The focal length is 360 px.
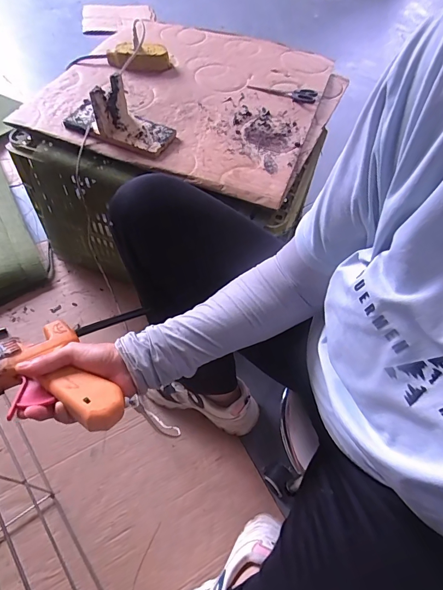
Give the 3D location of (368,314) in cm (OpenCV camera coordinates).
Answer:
(11.4, 1.5, 28.1)

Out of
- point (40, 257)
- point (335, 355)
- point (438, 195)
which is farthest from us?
point (40, 257)

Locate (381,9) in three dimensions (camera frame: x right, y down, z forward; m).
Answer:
(0.966, -1.726, 2.200)

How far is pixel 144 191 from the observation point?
1.544 ft

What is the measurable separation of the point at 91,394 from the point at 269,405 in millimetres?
518

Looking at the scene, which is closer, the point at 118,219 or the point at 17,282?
the point at 118,219

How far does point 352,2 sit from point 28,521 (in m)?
2.790

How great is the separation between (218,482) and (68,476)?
280 millimetres

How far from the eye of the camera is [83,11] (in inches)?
64.38

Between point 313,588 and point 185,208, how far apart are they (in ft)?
1.300

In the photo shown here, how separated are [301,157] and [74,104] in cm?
46.4

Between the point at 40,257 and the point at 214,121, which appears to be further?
the point at 40,257

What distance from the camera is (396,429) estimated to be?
28.1 centimetres

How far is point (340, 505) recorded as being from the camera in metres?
0.341

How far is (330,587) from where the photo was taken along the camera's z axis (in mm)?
267

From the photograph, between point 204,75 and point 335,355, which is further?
point 204,75

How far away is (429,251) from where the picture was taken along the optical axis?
24.2 cm

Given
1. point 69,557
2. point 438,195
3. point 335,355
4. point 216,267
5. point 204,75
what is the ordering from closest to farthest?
1. point 438,195
2. point 335,355
3. point 216,267
4. point 69,557
5. point 204,75

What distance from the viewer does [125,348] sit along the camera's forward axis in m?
0.391

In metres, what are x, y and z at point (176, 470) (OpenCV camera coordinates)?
(-0.086, 0.337, 0.701)

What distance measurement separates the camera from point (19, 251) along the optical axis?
89.5 cm

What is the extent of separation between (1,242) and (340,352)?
875 millimetres

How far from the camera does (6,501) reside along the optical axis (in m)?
0.643
